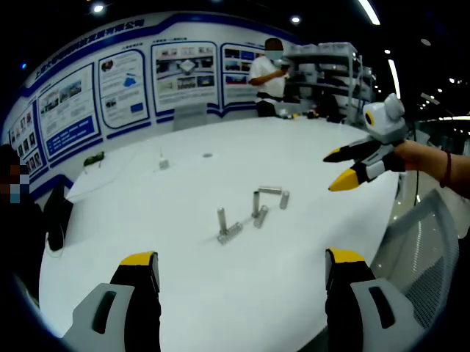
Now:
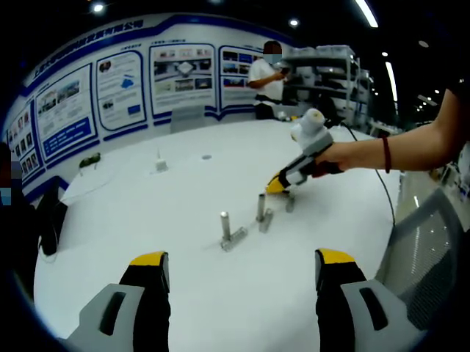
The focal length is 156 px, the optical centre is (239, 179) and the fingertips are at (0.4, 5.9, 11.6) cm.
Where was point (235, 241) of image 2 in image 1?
[231, 235]
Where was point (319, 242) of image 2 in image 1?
[312, 238]
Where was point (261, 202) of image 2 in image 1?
[256, 198]
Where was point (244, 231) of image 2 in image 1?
[239, 226]
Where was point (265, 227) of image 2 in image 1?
[260, 223]
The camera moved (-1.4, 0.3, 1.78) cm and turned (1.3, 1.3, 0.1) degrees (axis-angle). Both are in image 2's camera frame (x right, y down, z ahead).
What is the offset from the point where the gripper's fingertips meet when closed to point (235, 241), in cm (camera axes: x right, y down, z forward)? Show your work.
Same point in image 1: (231, 235)
Lens distortion: small
Corrected for the turn = (231, 235) rotated by (-1.3, -1.3, -0.1) degrees = (227, 239)
Parallax in x = 227 − 235 = -8 px, too small to triangulate
Depth ≈ 24.8 cm
Right of the camera ≈ -0.5 cm
Down from the camera ≈ 10.5 cm
Offset = (right, down, depth) − fingertips = (-0.5, 10.5, 24.8) − (0.4, 5.9, 11.6) = (-0.9, 4.6, 13.2) cm
Between the fingers? no
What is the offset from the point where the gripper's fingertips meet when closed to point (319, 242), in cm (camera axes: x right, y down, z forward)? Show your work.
Same point in image 1: (312, 238)
Lens distortion: too large to triangulate
Depth ≈ 23.3 cm
Right of the camera ≈ 14.3 cm
Down from the camera ≈ 11.1 cm
Offset = (right, down, depth) − fingertips = (14.3, 11.1, 23.3) − (0.4, 5.9, 11.6) = (13.9, 5.2, 11.7) cm
Between the fingers? no
